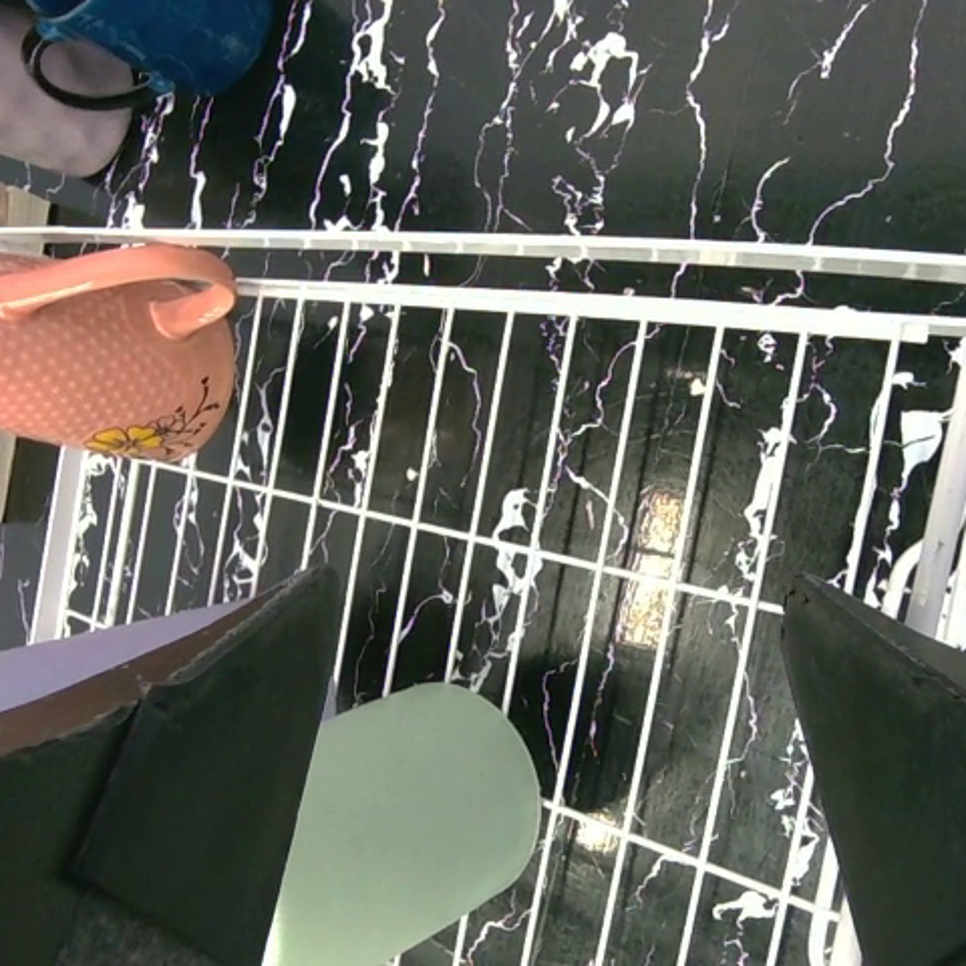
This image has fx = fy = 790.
Prompt: Could you tell me how far to the left or right the dark blue cup seen at (186, 45) is from the fingers, in cm? Roughly is fine. Just the number. Use signs: + is right.
Response: -18

Prompt: does the terracotta cup seen at (101, 351) fall within 10 centimetres of gripper tips
(yes/no)
Response: No

Prompt: In gripper-forward terms, how far away is the dark blue cup seen at (186, 45) from the tips, in cm? Roughly is fine. Just the number.
Response: 34

Prompt: Where does the light green plastic tumbler seen at (419, 803) sit laterally compared with the fingertips, in cm? Roughly is fine. Just the number. Positive means right.
Response: -4

